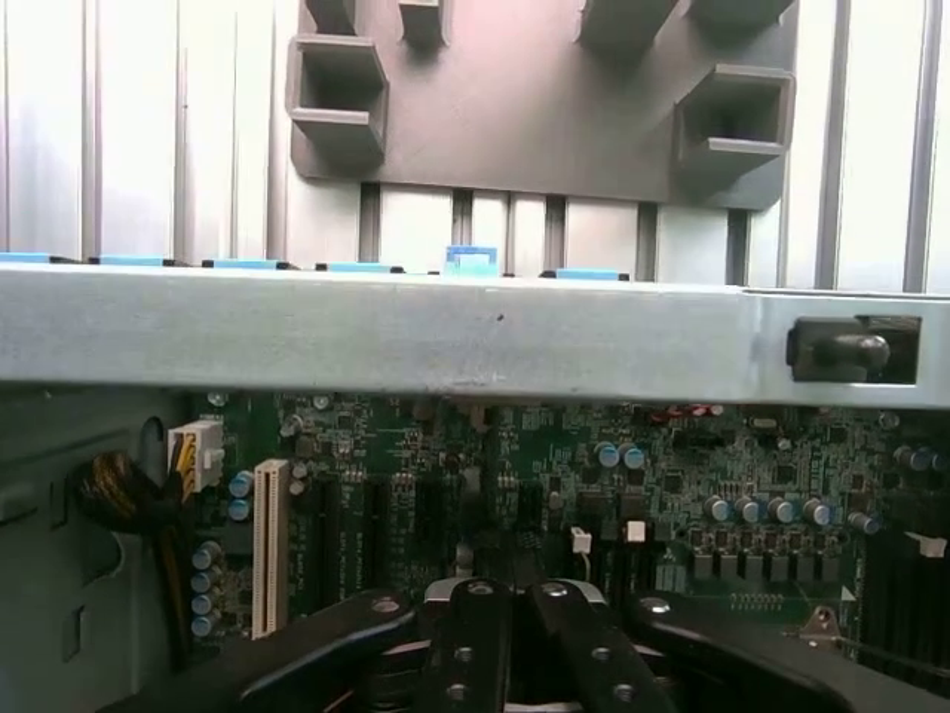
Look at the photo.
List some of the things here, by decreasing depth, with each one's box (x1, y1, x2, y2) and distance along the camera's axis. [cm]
1. silver metal bar: [902, 0, 943, 293]; 25.4 cm
2. green circuit board: [194, 394, 901, 643]; 23.4 cm
3. blue capacitor: [931, 453, 950, 472]; 23.0 cm
4. gray plastic bracket: [286, 34, 389, 169]; 23.0 cm
5. blue capacitor: [190, 613, 220, 637]; 23.0 cm
6. blue capacitor: [908, 447, 934, 472]; 22.9 cm
7. blue capacitor: [191, 594, 214, 616]; 22.9 cm
8. blue capacitor: [191, 541, 223, 570]; 22.9 cm
9. blue capacitor: [190, 567, 220, 593]; 22.8 cm
10. blue capacitor: [597, 443, 620, 468]; 22.8 cm
11. blue capacitor: [227, 499, 251, 521]; 22.8 cm
12. blue capacitor: [623, 447, 646, 469]; 22.8 cm
13. blue capacitor: [229, 471, 254, 499]; 22.7 cm
14. beige expansion slot: [252, 459, 291, 639]; 22.2 cm
15. small white connector: [625, 520, 647, 544]; 21.8 cm
16. small white connector: [570, 526, 592, 554]; 21.7 cm
17. small white connector: [168, 420, 224, 498]; 21.1 cm
18. black cable bundle: [68, 447, 191, 671]; 16.7 cm
19. silver metal bar: [0, 264, 950, 408]; 8.1 cm

